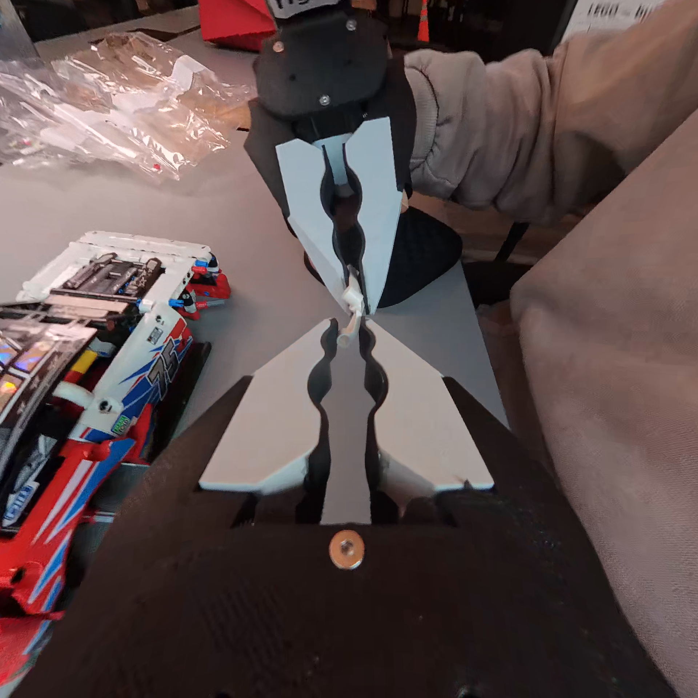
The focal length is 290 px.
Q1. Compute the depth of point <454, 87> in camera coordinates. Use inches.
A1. It's about 9.5 in away.

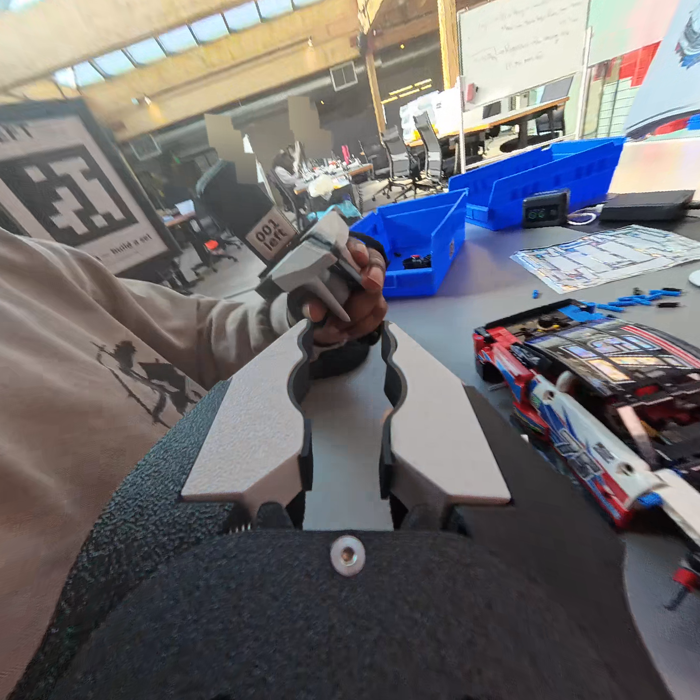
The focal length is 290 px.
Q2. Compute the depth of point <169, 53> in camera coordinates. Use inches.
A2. It's about 188.2 in away.

